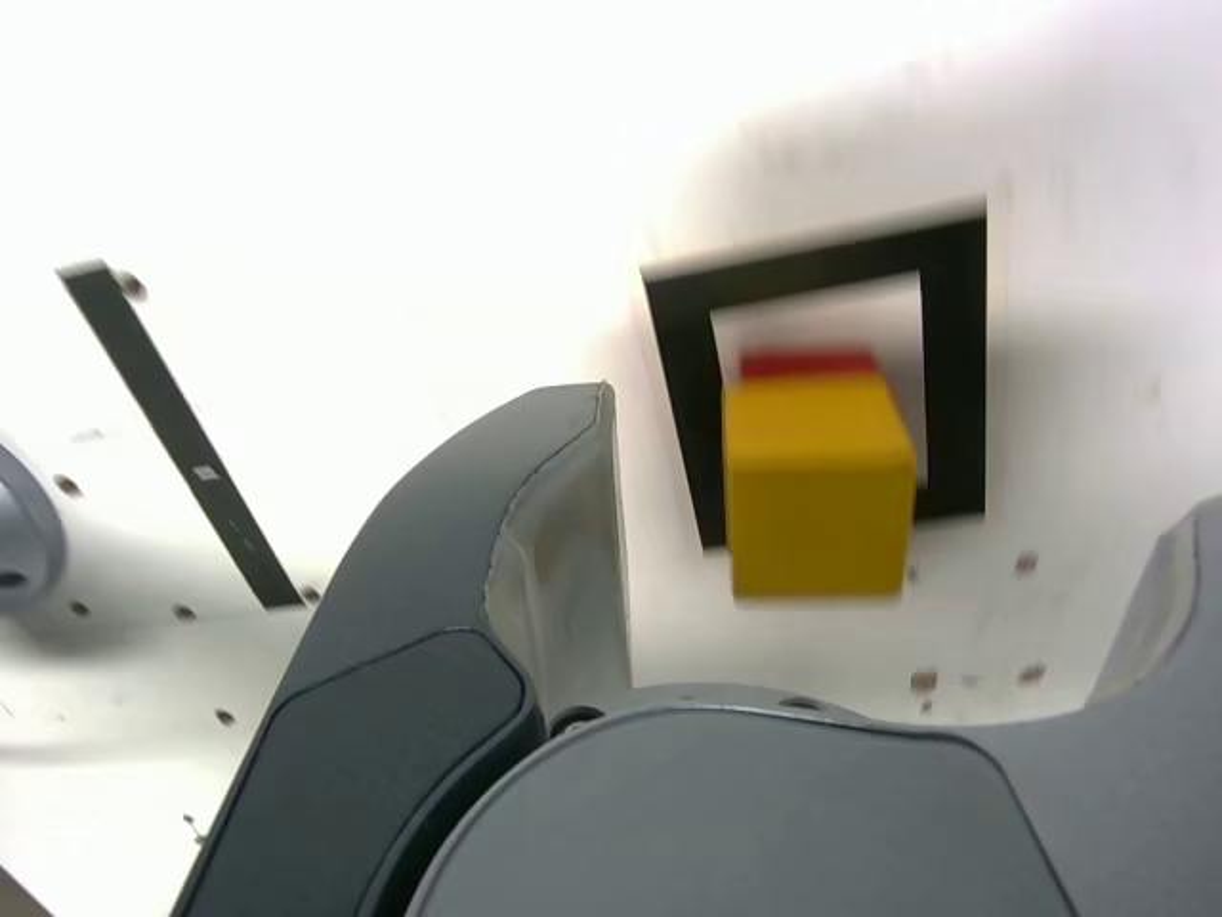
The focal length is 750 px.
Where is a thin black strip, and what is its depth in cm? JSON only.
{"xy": [90, 285], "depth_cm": 24.8}
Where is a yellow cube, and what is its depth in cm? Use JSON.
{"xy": [821, 459], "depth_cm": 18.4}
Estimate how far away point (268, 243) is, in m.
0.233
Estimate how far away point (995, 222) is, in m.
0.205
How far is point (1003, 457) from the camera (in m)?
0.242
